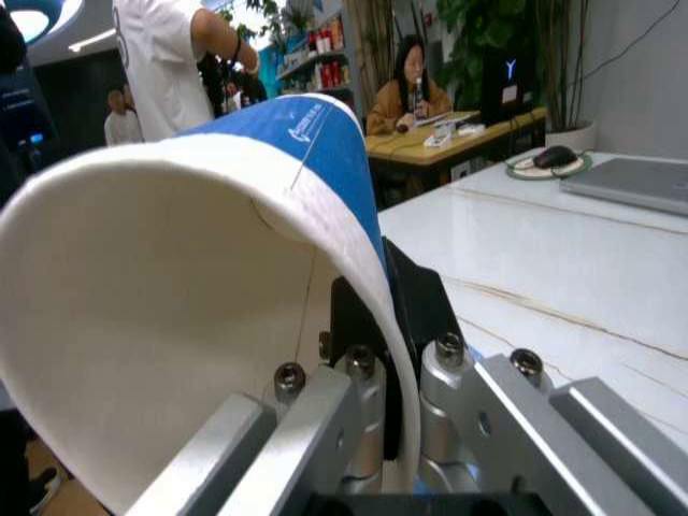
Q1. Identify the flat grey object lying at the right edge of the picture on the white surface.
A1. It is a closed laptop.

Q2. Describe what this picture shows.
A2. A metal gripper holds a blue and white paper cup tilted on its side beside a white marble-patterned table, with people, a wooden desk, plants and shelves in the background.

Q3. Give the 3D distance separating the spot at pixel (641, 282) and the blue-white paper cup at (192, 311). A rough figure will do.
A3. Approximately 25in.

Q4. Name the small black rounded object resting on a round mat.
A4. A computer mouse

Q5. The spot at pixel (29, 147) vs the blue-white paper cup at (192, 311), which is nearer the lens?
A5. The blue-white paper cup at (192, 311).

